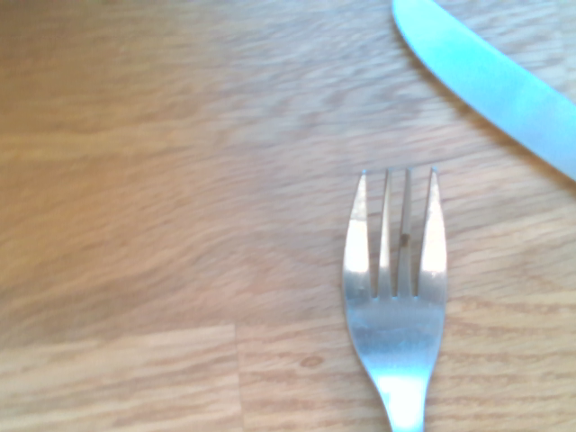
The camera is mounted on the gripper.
Seen from the camera, the silver knife @ column 496, row 77 lies at a depth of 198mm.
The 3D distance between the silver knife @ column 496, row 77 and the point at column 506, row 76 comes to 4mm.
As the crow flies, the point at column 495, row 354 to the point at column 450, row 34 is 114mm.
Along the camera's viewing axis, the point at column 535, row 89 is 196mm out.
